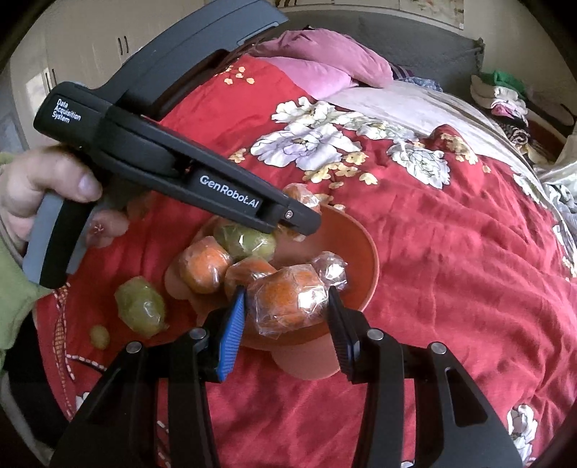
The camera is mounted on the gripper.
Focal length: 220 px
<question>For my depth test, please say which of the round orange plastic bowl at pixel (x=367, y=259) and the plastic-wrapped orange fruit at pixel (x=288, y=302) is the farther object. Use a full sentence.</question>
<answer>Looking at the round orange plastic bowl at pixel (x=367, y=259) and the plastic-wrapped orange fruit at pixel (x=288, y=302), the one further back is the round orange plastic bowl.</answer>
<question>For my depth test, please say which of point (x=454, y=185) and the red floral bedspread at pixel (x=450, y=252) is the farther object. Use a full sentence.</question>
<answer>Looking at point (x=454, y=185) and the red floral bedspread at pixel (x=450, y=252), the one further back is point (x=454, y=185).</answer>
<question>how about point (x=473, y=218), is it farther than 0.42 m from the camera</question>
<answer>no</answer>
